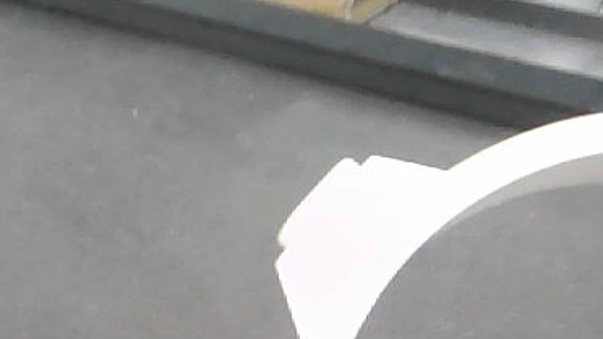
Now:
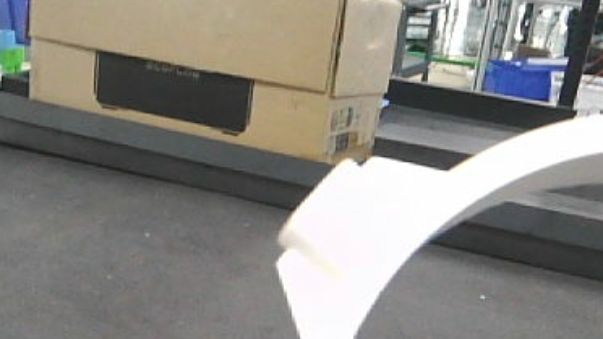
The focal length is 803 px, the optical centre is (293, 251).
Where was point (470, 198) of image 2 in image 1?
moved
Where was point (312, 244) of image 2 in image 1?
moved
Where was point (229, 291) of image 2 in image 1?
[227, 185]
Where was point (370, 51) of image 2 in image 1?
out of view
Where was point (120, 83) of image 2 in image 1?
out of view
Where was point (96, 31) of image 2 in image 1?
out of view
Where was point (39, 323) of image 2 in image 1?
[7, 233]
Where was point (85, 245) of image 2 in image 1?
[63, 127]
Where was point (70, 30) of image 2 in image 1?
out of view
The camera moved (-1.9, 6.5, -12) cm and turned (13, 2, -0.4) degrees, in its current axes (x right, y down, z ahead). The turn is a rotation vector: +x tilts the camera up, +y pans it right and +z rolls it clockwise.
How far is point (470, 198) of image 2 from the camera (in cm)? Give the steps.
Same point in image 1: it moved, so can't triangulate
Depth by eye ≈ 11.7 cm
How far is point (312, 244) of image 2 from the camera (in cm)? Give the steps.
Same point in image 1: it moved, so can't triangulate
Depth by eye ≈ 12.7 cm
